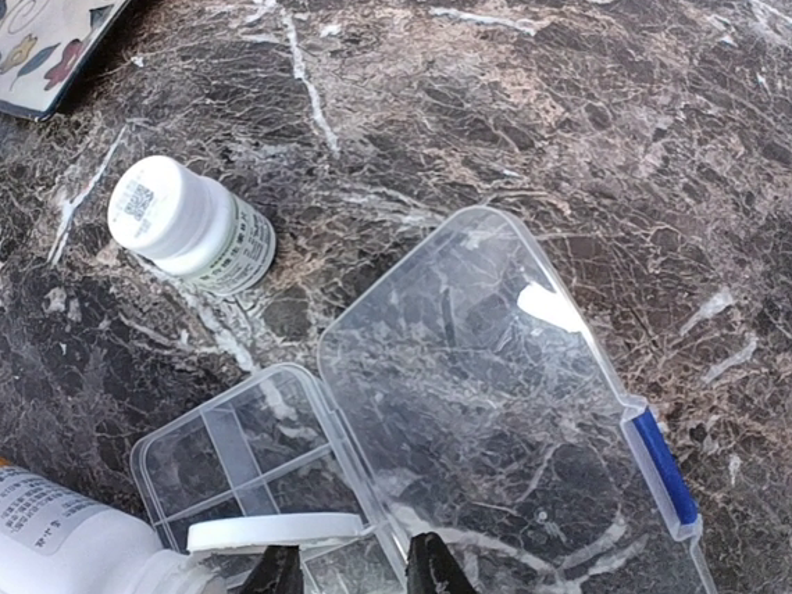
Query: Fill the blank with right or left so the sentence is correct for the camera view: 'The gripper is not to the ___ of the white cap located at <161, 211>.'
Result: Left
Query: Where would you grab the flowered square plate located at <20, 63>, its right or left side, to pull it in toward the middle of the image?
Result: Right
